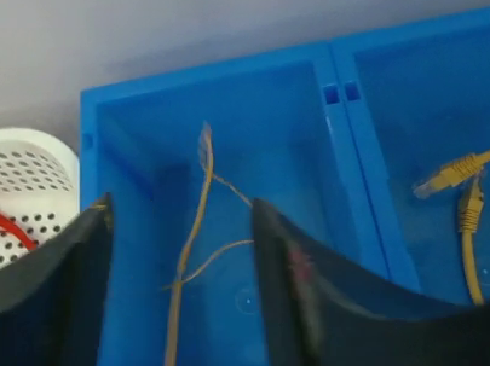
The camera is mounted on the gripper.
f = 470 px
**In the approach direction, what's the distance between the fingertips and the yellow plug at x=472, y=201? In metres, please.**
Something like 0.089 m.

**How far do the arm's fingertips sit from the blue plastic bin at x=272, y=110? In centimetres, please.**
17.4 cm.

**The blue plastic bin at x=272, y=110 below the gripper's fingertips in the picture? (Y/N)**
N.

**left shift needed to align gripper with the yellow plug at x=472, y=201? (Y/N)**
N

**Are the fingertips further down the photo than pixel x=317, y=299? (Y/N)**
N.

